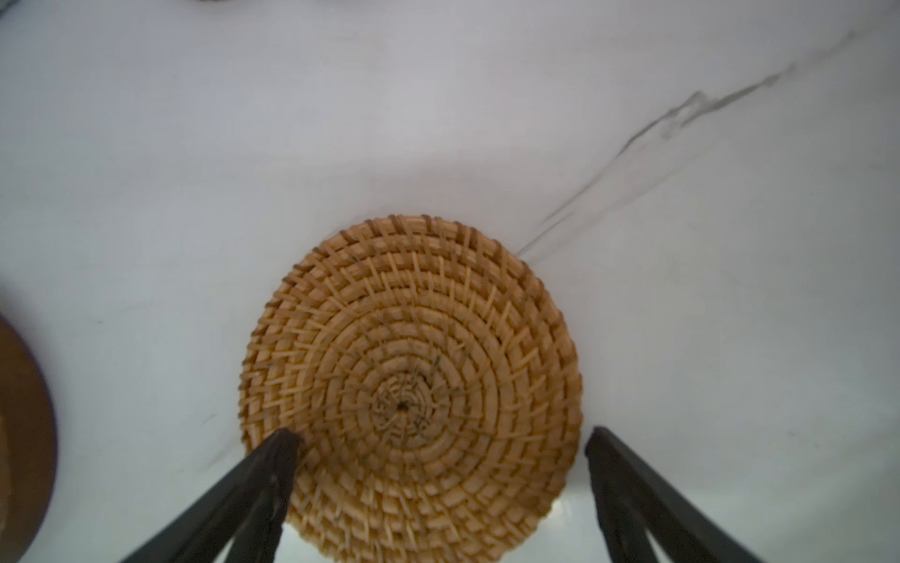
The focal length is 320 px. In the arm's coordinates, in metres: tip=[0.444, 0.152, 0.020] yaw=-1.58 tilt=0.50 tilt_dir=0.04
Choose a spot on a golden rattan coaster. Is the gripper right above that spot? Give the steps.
Golden rattan coaster: pixel (412, 389)
Where the gripper would land: (441, 450)
Offset right in the picture ≈ -0.009 m
Offset up in the picture ≈ 0.017 m
Picture right, in the arm's axes = (cos(yaw), sin(yaw)) = (cos(-1.58), sin(-1.58)) = (-0.009, -1.000)
Picture up, in the arm's axes = (-sin(yaw), cos(yaw)) = (1.000, -0.009)
Move = offset right × picture right + offset up × picture up = -0.009 × (-0.009, -1.000) + 0.017 × (1.000, -0.009) = (0.017, 0.009) m
New position = tip + move = (0.444, 0.152) + (0.017, 0.009) = (0.461, 0.161) m
Length of the move = √(0.017² + 0.009²) = 0.019 m
Lined up (within 0.02 m)? 0.019 < 0.02, so yes
